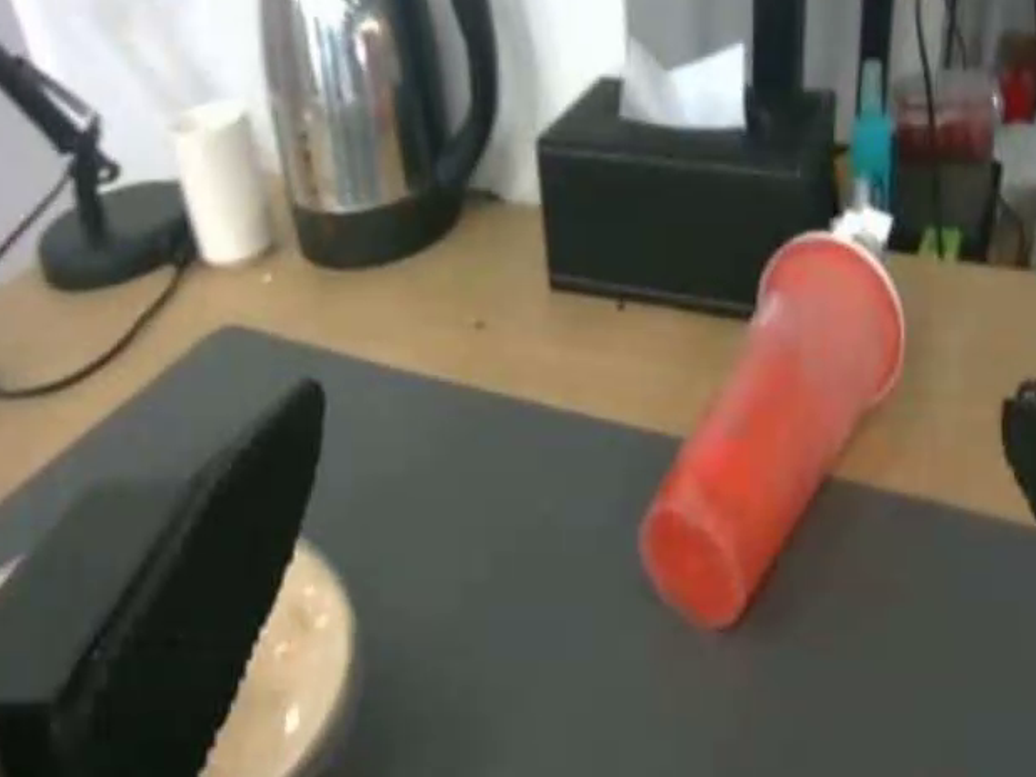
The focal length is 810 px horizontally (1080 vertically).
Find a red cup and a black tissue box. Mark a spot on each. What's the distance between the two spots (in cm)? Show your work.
Red cup: at (824, 352), depth ≈ 43.0 cm
Black tissue box: at (656, 215), depth ≈ 58.8 cm
Gap across the image ≈ 11.2 cm
Depth gap = 58.8 − 43.0 = 15.8 cm
Distance = √(gap across the image² + depth gap²) = √(11.2² + 15.8²) = 19.4 cm
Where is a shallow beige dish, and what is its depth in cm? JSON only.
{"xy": [288, 709], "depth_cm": 32.1}
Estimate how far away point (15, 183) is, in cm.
106.0
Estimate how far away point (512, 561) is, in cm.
44.4
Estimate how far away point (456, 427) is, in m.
0.535
